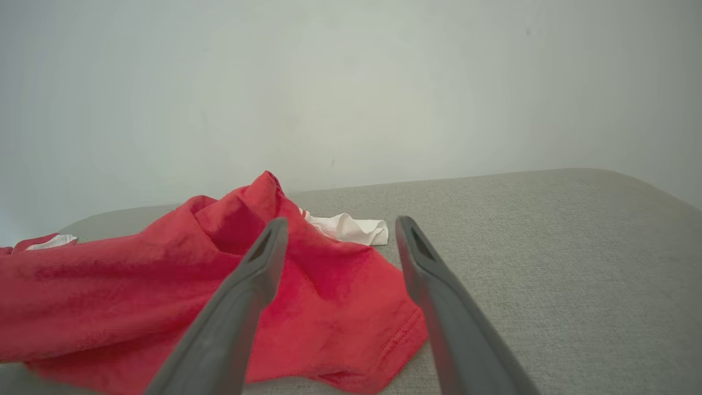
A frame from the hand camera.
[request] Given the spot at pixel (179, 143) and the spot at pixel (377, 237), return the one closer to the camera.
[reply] the spot at pixel (377, 237)
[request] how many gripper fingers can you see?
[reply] two
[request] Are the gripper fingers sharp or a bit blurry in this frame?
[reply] a bit blurry
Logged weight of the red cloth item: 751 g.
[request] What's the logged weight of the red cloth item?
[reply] 751 g
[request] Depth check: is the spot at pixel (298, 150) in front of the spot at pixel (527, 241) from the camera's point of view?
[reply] no
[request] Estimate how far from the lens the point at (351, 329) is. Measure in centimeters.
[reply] 19.6cm
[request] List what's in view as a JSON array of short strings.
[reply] ["red fabric", "white fabric", "grey surface", "pale wall", "two gripper fingers"]
